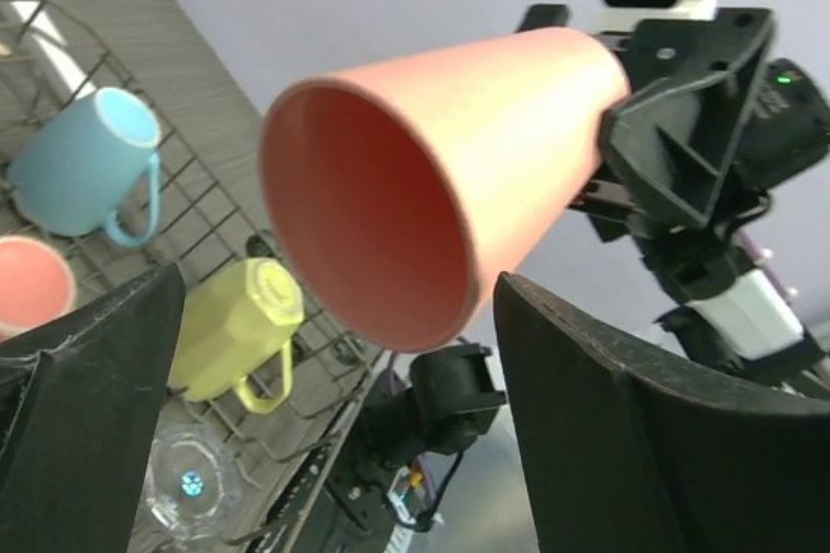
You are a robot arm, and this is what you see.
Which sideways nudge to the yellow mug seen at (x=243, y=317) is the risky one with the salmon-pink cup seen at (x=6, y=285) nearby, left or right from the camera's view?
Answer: Left.
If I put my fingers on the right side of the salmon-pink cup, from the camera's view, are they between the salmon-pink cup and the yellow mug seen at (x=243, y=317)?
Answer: Yes.
